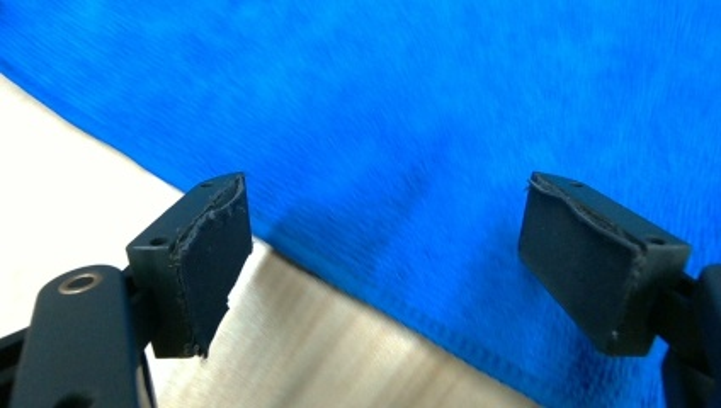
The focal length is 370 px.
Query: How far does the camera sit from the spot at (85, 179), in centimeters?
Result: 12.0
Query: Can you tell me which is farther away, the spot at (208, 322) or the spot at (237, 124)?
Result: spot at (237, 124)
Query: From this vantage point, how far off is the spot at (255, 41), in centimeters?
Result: 13.6
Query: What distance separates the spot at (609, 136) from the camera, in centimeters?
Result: 11.6
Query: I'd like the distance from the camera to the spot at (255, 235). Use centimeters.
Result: 11.2
